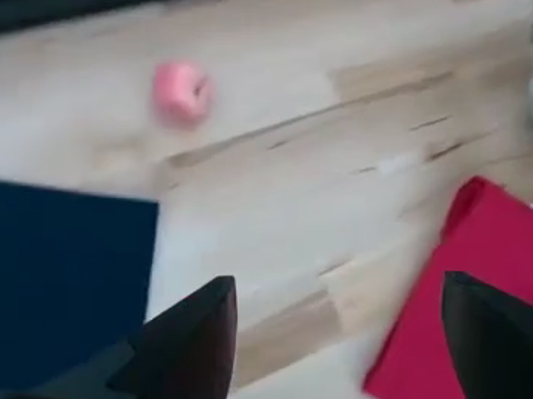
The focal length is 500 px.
<question>Quick one: in the hand's frame, is the pink fruit located at (x=181, y=90) up or down from the tool line, and how far?
(1) 2.5 cm down (2) 2.5 cm up</question>
<answer>(2) 2.5 cm up</answer>
<question>Does the TCP fall short of the pink fruit located at (x=181, y=90) after 8.3 cm along its heading?
(1) Yes (2) No</question>
<answer>(1) Yes</answer>
